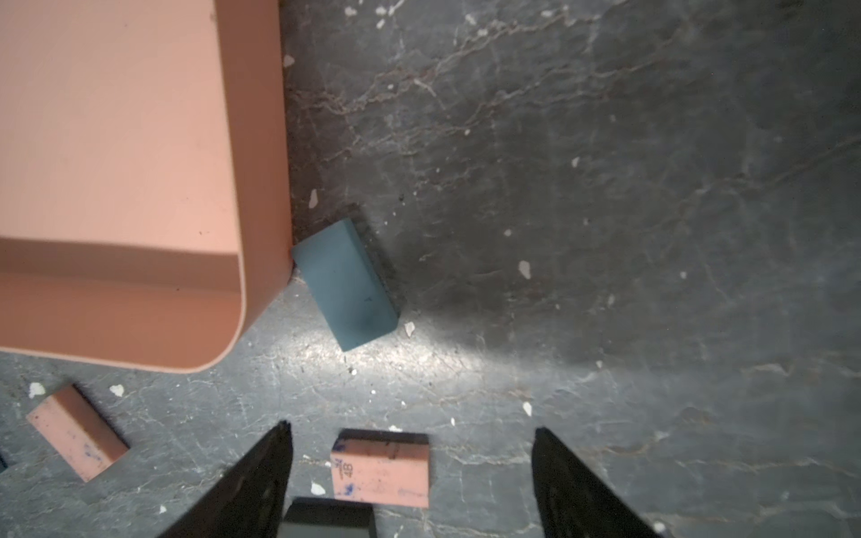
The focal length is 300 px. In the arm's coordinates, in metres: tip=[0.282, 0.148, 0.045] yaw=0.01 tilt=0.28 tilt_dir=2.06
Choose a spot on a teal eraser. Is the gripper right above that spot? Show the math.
Teal eraser: pixel (345, 284)
Where the gripper would land: (429, 374)
Gap right in the picture ≈ -0.032 m
Gap up in the picture ≈ 0.040 m
Picture right, in the arm's axes = (cos(yaw), sin(yaw)) = (cos(0.01), sin(0.01)) = (1.000, 0.010)
Picture up, in the arm's axes = (-sin(yaw), cos(yaw)) = (-0.010, 1.000)
Move = gap right × picture right + gap up × picture up = -0.032 × (1.000, 0.010) + 0.040 × (-0.010, 1.000) = (-0.032, 0.040) m
New position = tip + move = (0.282, 0.148) + (-0.032, 0.040) = (0.250, 0.188) m
Length of the move = √((-0.032)² + 0.040²) = 0.051 m
Lined up (within 0.02 m)? 0.051 ≥ 0.02, so no
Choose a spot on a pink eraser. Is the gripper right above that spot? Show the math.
Pink eraser: pixel (380, 475)
Where the gripper would land: (429, 374)
Gap right in the picture ≈ -0.020 m
Gap up in the picture ≈ -0.043 m
Picture right, in the arm's axes = (cos(yaw), sin(yaw)) = (cos(0.01), sin(0.01)) = (1.000, 0.010)
Picture up, in the arm's axes = (-sin(yaw), cos(yaw)) = (-0.010, 1.000)
Move = gap right × picture right + gap up × picture up = -0.020 × (1.000, 0.010) + (-0.043) × (-0.010, 1.000) = (-0.020, -0.043) m
New position = tip + move = (0.282, 0.148) + (-0.020, -0.043) = (0.262, 0.105) m
Length of the move = √((-0.020)² + (-0.043)²) = 0.047 m
Lined up (within 0.02 m)? 0.047 ≥ 0.02, so no
